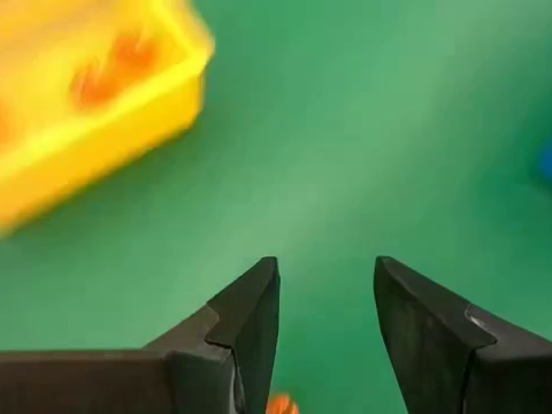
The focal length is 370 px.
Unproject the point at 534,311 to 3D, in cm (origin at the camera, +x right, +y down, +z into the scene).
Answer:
(13.5, 5.4, 18.7)

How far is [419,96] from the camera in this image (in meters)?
0.226

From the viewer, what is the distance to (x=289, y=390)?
0.172 m

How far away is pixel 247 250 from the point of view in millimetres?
191

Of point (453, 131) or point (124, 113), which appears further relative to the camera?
point (453, 131)

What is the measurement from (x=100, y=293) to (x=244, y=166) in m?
0.096

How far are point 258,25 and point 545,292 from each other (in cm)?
22.8

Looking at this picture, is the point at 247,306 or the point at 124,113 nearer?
the point at 247,306

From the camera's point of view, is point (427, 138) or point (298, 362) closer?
point (298, 362)

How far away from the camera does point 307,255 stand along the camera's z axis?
0.629 ft

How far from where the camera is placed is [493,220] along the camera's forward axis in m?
0.202

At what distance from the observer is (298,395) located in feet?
0.563

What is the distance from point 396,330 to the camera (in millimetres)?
86

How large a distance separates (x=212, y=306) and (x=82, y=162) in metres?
0.133

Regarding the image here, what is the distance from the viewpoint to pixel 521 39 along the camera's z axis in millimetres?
244

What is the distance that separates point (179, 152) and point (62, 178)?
58 mm

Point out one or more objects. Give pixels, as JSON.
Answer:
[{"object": "yellow tray", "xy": [47, 104]}]

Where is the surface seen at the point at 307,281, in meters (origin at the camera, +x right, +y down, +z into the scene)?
(0.016, 0.038, 0.188)
